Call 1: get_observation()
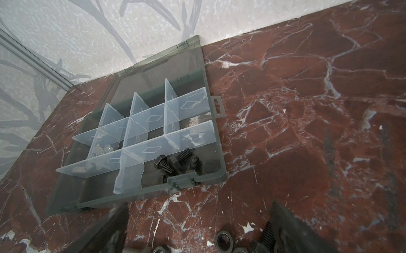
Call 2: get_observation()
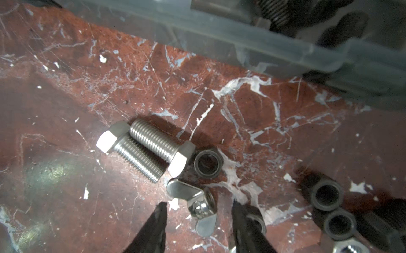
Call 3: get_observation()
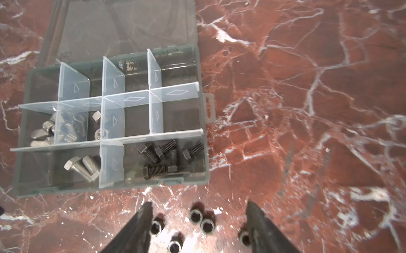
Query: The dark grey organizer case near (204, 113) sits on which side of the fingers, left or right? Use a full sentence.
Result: With the gripper as reference, the dark grey organizer case near (204, 113) sits to the right.
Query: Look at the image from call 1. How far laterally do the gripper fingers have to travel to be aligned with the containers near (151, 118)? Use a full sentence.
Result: In the left-right direction, the containers near (151, 118) are displaced from the claw by 8.5 centimeters to the left.
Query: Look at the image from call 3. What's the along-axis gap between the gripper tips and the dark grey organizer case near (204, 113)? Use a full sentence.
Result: Only counting the approach direction, the dark grey organizer case near (204, 113) is forward of the fingertip plane by 13.1 centimeters.
